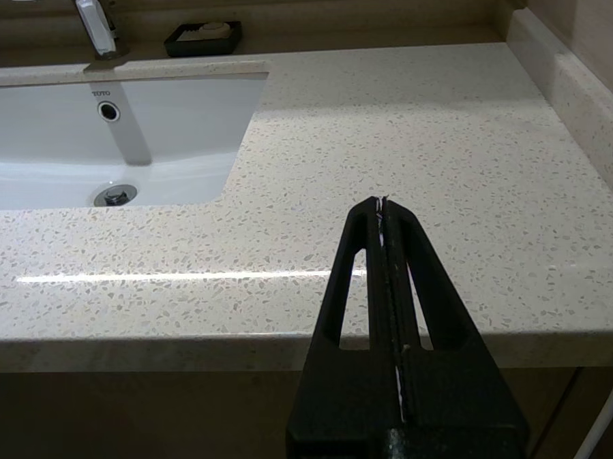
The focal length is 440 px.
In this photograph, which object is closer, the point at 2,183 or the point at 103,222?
the point at 103,222

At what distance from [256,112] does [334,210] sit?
0.19 meters

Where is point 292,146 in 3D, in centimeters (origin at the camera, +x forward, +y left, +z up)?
(40.2, 1.2, 7.5)

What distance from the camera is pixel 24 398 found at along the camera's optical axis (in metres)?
0.34

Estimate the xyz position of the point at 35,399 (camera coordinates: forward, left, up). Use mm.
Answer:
(342, 199, -126)

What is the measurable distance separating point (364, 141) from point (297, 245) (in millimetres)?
142

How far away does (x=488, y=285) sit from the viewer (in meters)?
0.26

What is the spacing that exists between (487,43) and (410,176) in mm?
303

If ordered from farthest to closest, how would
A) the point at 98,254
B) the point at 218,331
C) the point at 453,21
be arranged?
the point at 453,21 > the point at 98,254 > the point at 218,331

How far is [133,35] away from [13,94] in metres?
0.18

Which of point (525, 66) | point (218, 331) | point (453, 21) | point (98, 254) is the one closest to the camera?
point (218, 331)

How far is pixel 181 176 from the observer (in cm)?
60.7

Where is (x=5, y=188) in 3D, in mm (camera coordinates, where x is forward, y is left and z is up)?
(651, 419, 58)

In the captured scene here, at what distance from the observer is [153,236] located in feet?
1.08

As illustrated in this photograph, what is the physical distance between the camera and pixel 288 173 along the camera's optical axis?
370 mm

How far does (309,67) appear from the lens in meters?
0.54

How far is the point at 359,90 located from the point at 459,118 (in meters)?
0.12

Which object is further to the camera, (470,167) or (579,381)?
(470,167)

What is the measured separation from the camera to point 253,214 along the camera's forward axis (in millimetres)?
334

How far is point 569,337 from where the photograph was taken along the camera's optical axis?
22.9cm

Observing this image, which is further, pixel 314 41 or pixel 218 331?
pixel 314 41

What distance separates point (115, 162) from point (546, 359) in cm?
62.0

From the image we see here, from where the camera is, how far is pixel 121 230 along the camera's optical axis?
0.34 metres
